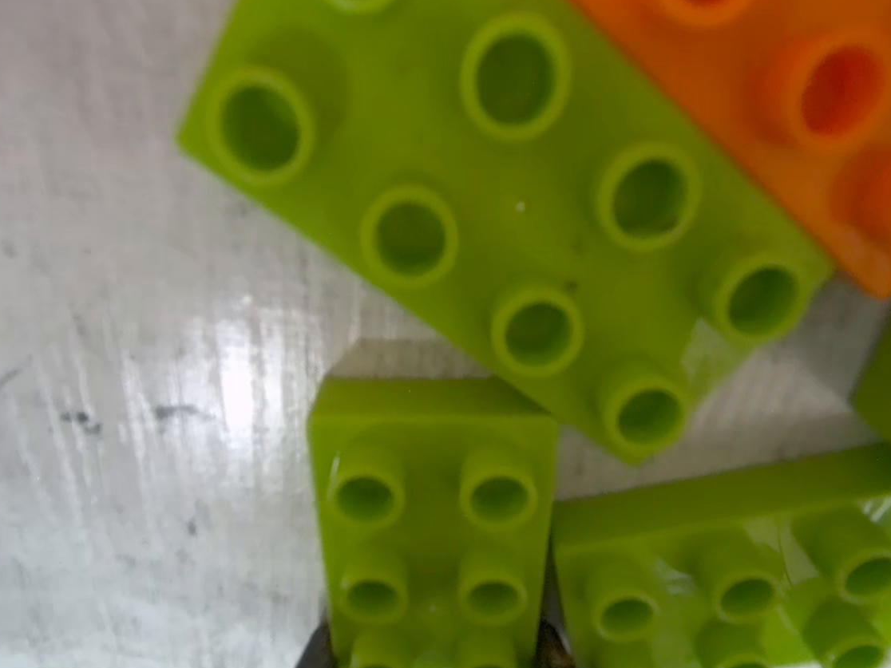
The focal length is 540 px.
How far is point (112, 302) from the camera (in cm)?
7.4
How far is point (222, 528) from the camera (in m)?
0.091
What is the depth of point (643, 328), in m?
0.060
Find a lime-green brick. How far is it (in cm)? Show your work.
Location: (436, 535)
Edge pixels: (326, 573), (544, 573)
Size in pixels = 544 − 326 = 218 px
Physical size ≈ 3.2 cm
Depth = focal length × physical size ÷ size in pixels = 540 × 3.2 ÷ 218 = 7.9 cm
